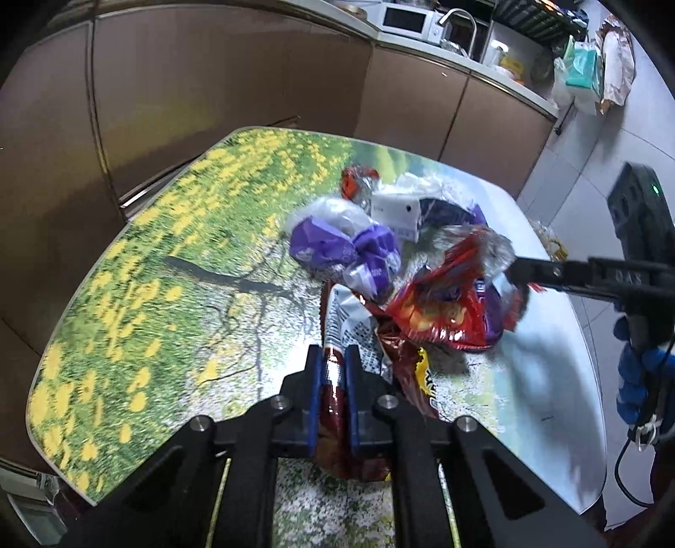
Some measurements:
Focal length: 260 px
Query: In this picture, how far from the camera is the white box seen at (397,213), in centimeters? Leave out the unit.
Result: 20.6
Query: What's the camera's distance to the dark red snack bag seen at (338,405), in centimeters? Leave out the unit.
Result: 9.5
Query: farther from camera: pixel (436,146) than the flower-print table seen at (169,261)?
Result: yes
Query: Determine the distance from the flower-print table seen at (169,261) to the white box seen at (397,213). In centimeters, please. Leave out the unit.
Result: 20.5
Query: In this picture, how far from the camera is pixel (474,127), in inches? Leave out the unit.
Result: 35.8
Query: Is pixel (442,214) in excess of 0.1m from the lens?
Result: yes
